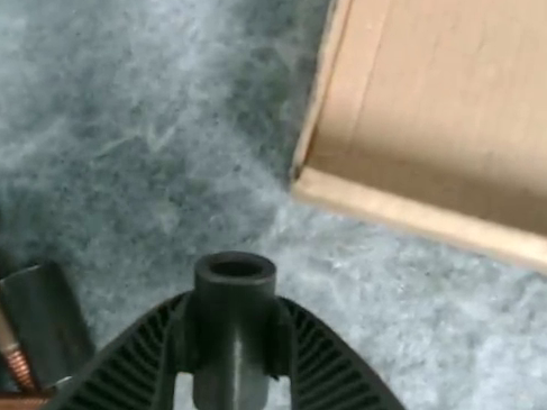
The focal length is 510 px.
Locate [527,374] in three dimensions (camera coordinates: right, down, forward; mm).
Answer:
(72, 48, 144)

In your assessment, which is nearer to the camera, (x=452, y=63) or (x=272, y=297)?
(x=272, y=297)

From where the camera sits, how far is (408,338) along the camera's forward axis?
147 millimetres

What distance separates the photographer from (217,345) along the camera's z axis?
113mm

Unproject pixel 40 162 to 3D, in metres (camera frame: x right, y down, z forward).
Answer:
(-0.072, -0.013, 0.155)

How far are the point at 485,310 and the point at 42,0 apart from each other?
162 mm

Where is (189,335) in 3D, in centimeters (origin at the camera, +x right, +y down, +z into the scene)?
(-1.9, 2.9, 11.3)

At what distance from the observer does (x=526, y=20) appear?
14.7 cm

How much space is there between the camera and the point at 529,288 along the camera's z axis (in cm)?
14.5

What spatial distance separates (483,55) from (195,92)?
0.084m

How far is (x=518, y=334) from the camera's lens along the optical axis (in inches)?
5.70

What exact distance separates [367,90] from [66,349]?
11.4 cm

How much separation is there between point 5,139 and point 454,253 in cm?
14.0

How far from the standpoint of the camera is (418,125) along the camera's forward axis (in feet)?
0.486

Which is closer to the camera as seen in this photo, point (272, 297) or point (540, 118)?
point (272, 297)

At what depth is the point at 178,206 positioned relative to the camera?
0.152m

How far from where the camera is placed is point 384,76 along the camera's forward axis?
0.149 metres

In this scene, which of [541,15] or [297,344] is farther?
[541,15]

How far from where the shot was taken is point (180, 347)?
11.0 centimetres

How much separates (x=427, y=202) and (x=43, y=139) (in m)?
0.117

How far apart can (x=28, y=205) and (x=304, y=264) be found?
8.7 centimetres
